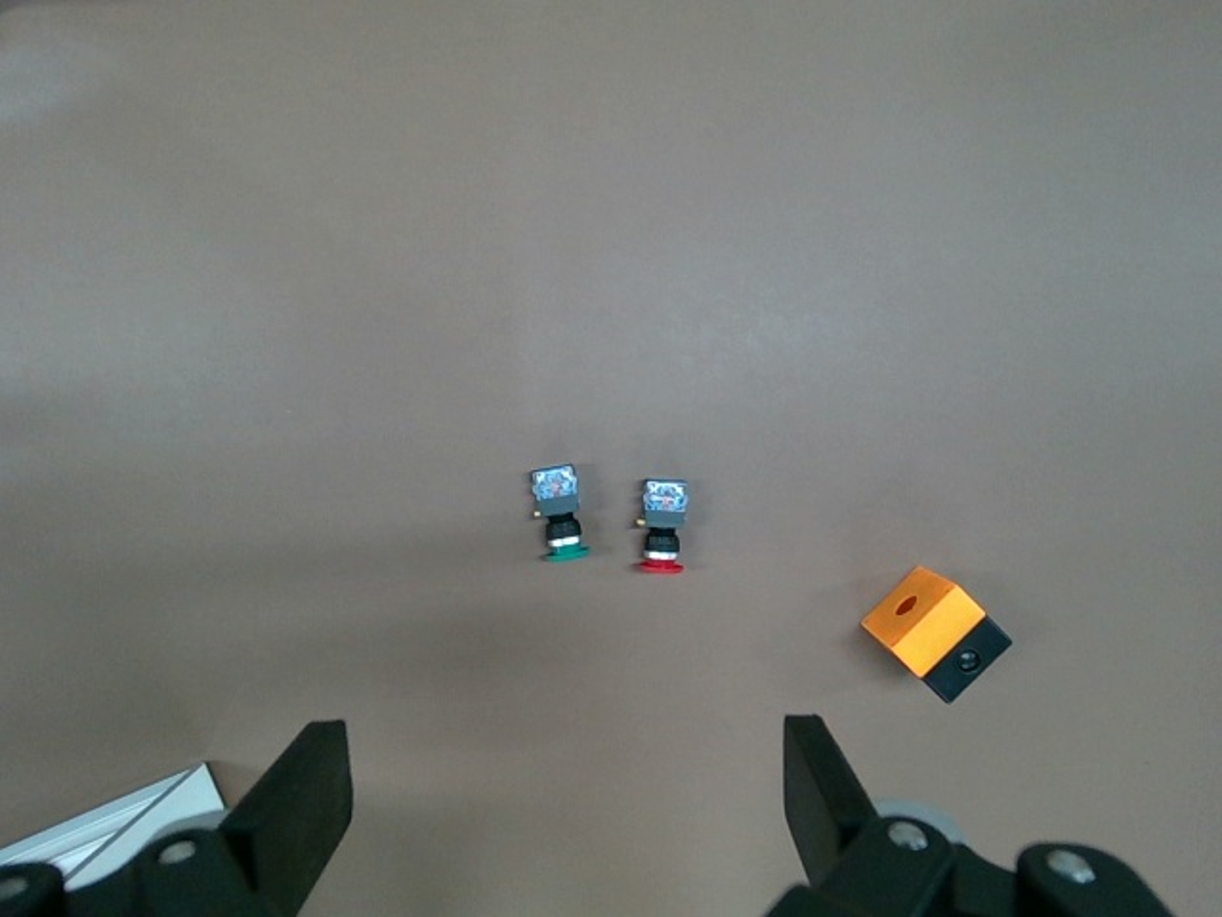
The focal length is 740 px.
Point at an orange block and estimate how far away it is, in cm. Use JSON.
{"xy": [927, 612], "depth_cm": 57.1}
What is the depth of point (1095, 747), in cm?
65.7
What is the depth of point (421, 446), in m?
0.632
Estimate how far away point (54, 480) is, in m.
0.633
